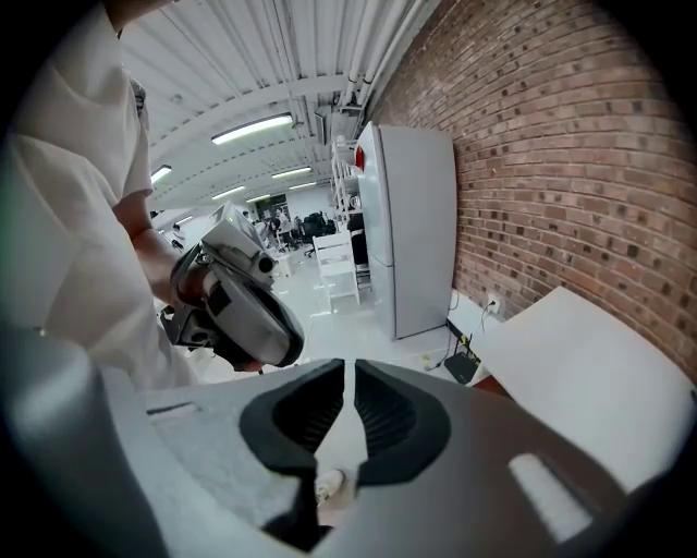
[request] Along the viewing direction, how far away is the tall grey cabinet at (419, 235)? It may not be in the frame, in which case answer 'not visible'.
[reply] About 100.1 cm.
